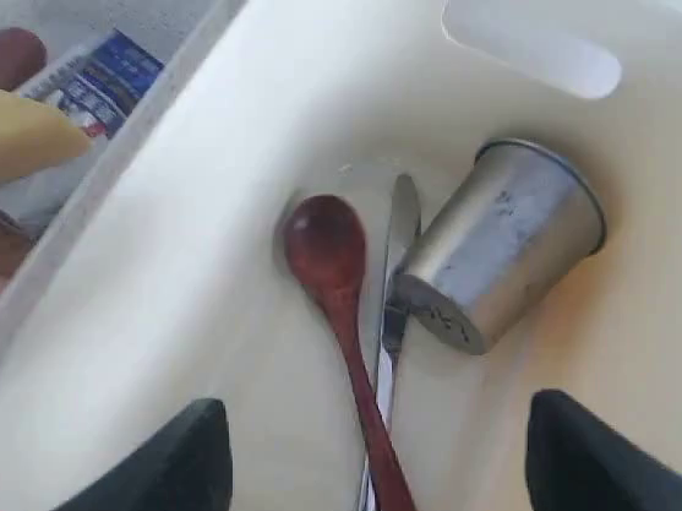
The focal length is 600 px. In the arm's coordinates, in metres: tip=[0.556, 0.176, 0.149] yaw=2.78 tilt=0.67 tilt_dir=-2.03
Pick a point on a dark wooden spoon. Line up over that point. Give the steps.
Dark wooden spoon: at (325, 232)
Where the gripper would land: (334, 454)
Error right in the image: about -0.010 m
Error up in the image: about 0.108 m
Image right, in the arm's axes = (cos(yaw), sin(yaw)) = (cos(2.78), sin(2.78)) = (-0.935, 0.354)
Image up, in the arm's axes = (-sin(yaw), cos(yaw)) = (-0.354, -0.935)
Move = error right * image right + error up * image up = -0.010 * (-0.935, 0.354) + 0.108 * (-0.354, -0.935) = (-0.029, -0.105) m
Target = tip + move = (0.556, 0.176) + (-0.029, -0.105) = (0.527, 0.071) m
Distance to move = sqrt((-0.029)^2 + (-0.105)^2) = 0.109 m
Lined up before moving (within 0.02 m)? 0.109 >= 0.02, so no
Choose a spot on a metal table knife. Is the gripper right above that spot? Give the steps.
Metal table knife: at (405, 208)
Where the gripper would land: (334, 454)
Error right in the image: about 0.034 m
Error up in the image: about 0.130 m
Image right, in the arm's axes = (cos(yaw), sin(yaw)) = (cos(2.78), sin(2.78)) = (-0.935, 0.354)
Image up, in the arm's axes = (-sin(yaw), cos(yaw)) = (-0.354, -0.935)
Move = error right * image right + error up * image up = 0.034 * (-0.935, 0.354) + 0.130 * (-0.354, -0.935) = (-0.078, -0.110) m
Target = tip + move = (0.556, 0.176) + (-0.078, -0.110) = (0.478, 0.066) m
Distance to move = sqrt((-0.078)^2 + (-0.110)^2) = 0.135 m
Lined up (within 0.02 m)? 0.135 >= 0.02, so no
